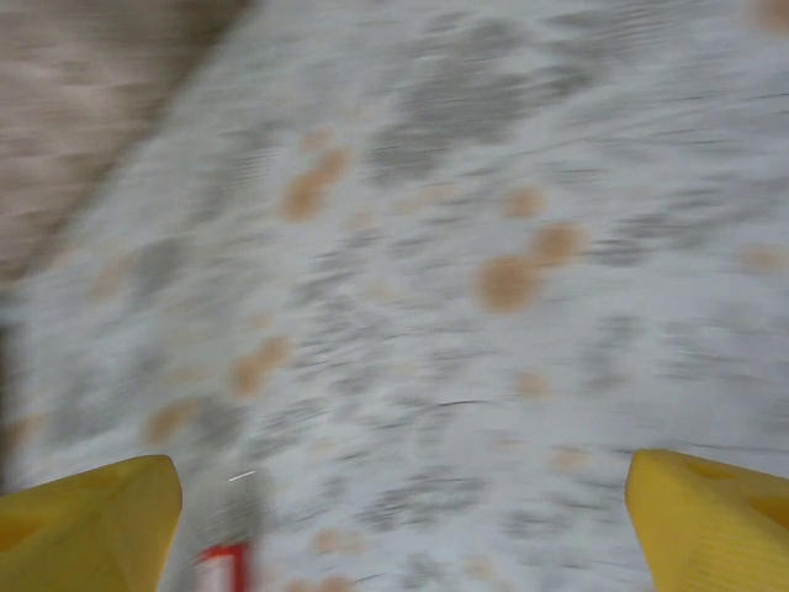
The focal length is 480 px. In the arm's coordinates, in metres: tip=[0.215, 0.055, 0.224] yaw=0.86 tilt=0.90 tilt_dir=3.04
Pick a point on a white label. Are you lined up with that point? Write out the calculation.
White label: pixel (215, 572)
Spot straight below the gripper: (632, 439)
Offset right in the picture ≈ -0.323 m
Offset up in the picture ≈ -0.104 m
Picture right, in the arm's axes = (cos(yaw), sin(yaw)) = (cos(0.86), sin(0.86)) = (0.652, 0.758)
Picture up, in the arm's axes = (-sin(yaw), cos(yaw)) = (-0.758, 0.652)
Move = offset right · picture right + offset up · picture up = -0.323 · (0.652, 0.758) + (-0.104) · (-0.758, 0.652) = (-0.132, -0.313) m
New position = tip + move = (0.215, 0.055) + (-0.132, -0.313) = (0.083, -0.258) m
Length of the move = √((-0.132)² + (-0.313)²) = 0.340 m
Lined up (within 0.02 m)? 0.340 ≥ 0.02, so no
